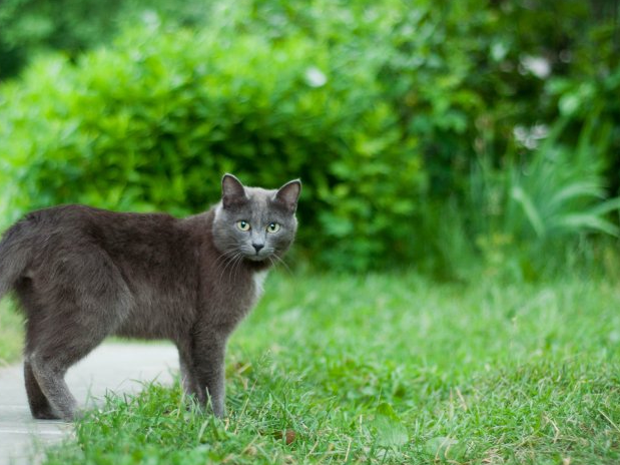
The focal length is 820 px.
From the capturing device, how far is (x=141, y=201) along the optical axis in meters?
5.65

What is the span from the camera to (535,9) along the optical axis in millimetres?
7833

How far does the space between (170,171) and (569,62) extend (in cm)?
432

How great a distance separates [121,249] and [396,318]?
2475mm

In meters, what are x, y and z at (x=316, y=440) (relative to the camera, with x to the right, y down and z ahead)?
(0.02, 0.75, 2.96)

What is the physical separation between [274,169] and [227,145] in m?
0.43

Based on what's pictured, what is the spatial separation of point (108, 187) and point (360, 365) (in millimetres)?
2454

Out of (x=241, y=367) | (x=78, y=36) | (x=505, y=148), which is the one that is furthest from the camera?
(x=78, y=36)

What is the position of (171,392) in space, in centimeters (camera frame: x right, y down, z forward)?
(-57, 66, 330)

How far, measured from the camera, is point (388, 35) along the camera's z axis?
734 cm

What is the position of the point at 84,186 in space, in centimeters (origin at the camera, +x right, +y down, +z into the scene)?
(-156, -32, 558)

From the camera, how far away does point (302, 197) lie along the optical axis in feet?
21.5

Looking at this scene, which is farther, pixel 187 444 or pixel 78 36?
pixel 78 36

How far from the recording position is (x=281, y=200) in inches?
146

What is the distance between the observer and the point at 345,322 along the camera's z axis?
17.1 ft

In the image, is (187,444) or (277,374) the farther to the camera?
(277,374)

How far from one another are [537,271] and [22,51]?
16.3 metres

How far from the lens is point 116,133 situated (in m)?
5.54

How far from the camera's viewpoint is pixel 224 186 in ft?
11.8

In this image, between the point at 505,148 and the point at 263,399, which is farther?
the point at 505,148

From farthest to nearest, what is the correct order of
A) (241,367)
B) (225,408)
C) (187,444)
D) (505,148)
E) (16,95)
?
(505,148)
(16,95)
(241,367)
(225,408)
(187,444)

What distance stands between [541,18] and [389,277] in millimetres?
2753

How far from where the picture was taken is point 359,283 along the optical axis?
20.5 feet
